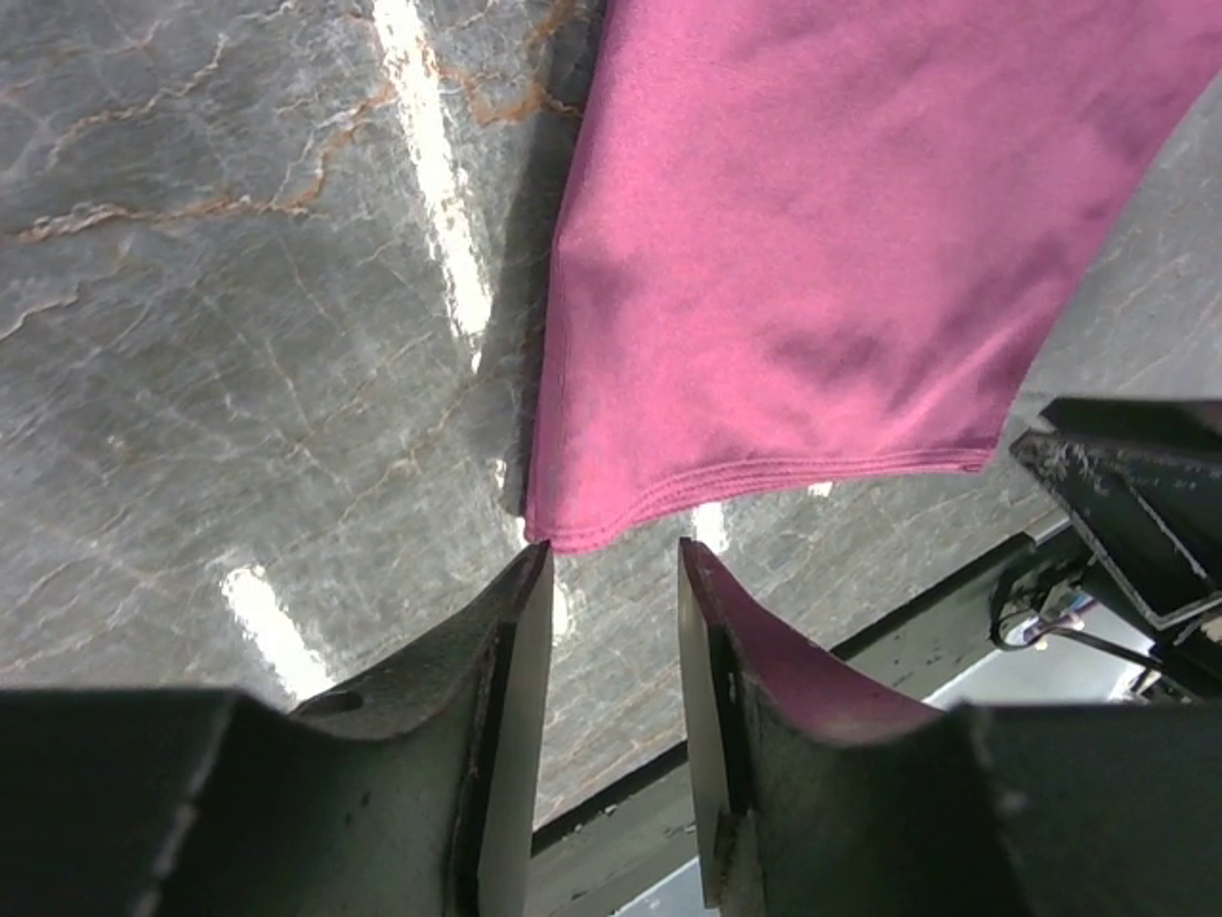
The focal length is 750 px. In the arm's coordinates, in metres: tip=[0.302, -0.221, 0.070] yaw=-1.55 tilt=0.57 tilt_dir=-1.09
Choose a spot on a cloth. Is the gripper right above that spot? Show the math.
Cloth: at (837, 211)
Going straight down, the gripper lands at: (492, 408)
Error right in the image ≈ 0.111 m
Error up in the image ≈ 0.033 m
Image right, in the arm's axes = (cos(yaw), sin(yaw)) = (cos(-1.55), sin(-1.55)) = (0.021, -1.000)
Image up, in the arm's axes = (-sin(yaw), cos(yaw)) = (1.000, 0.021)
Move = error right × image right + error up × image up = 0.111 × (0.021, -1.000) + 0.033 × (1.000, 0.021) = (0.035, -0.110) m
Goal = tip + move = (0.302, -0.221) + (0.035, -0.110) = (0.337, -0.331) m
Length of the move = √(0.035² + (-0.110)²) = 0.115 m
Lined up (within 0.02 m)? 0.115 ≥ 0.02, so no
